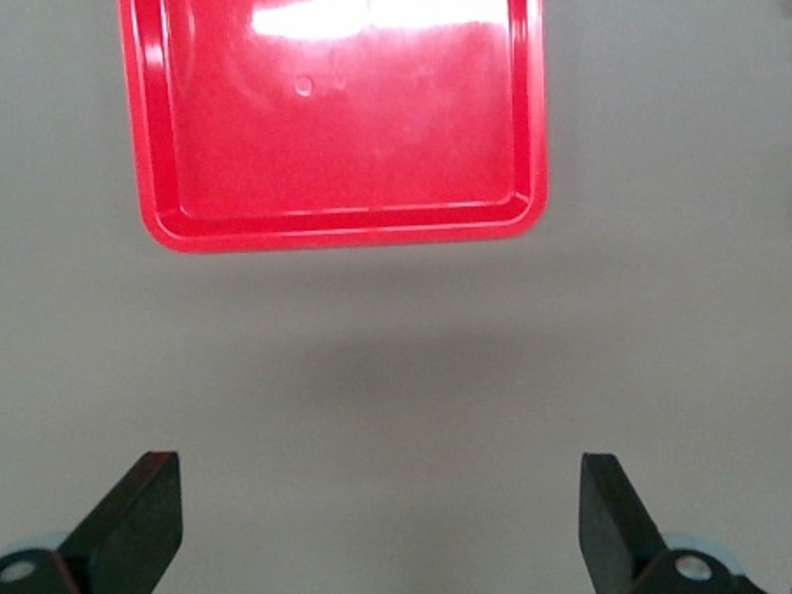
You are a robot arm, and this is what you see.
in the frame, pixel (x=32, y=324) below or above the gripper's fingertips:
Above.
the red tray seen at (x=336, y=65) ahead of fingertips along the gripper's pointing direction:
40.9 cm.
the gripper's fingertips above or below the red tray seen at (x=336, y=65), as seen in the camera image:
Below.
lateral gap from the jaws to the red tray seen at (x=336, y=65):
6.3 cm to the left.
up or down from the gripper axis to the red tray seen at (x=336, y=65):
Up.
